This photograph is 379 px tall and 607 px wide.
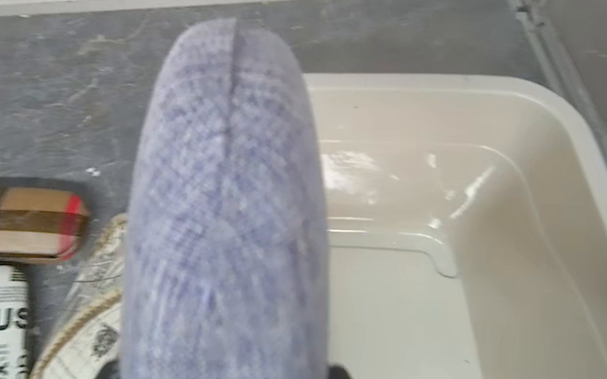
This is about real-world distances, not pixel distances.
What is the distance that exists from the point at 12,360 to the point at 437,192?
342mm

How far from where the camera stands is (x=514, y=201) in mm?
364

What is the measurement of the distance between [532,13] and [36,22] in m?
0.582

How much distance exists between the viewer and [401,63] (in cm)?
54.3

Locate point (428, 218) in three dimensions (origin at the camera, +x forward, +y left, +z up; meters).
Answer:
(0.442, -0.100, -0.019)

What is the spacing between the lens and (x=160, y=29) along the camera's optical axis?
54.6 cm

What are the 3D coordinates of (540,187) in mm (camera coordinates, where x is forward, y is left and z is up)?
(336, -142, 5)

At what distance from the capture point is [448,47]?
21.95 inches

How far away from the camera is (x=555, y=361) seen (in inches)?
13.07

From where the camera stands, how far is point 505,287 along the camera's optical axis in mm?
382

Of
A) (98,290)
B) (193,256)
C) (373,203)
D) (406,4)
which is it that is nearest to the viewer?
(193,256)

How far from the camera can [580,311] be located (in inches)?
12.23

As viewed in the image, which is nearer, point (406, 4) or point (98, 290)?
point (98, 290)

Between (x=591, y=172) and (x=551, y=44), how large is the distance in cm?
33.4

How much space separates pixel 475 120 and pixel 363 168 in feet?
0.279

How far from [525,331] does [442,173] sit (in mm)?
105

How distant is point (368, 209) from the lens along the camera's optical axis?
43.2 cm

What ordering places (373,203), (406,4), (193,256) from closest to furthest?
(193,256)
(373,203)
(406,4)

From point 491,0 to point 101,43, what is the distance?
0.457 metres

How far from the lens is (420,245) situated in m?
0.455

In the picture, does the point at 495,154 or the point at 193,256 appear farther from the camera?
the point at 495,154

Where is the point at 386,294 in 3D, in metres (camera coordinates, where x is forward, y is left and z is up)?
(0.436, -0.062, -0.075)
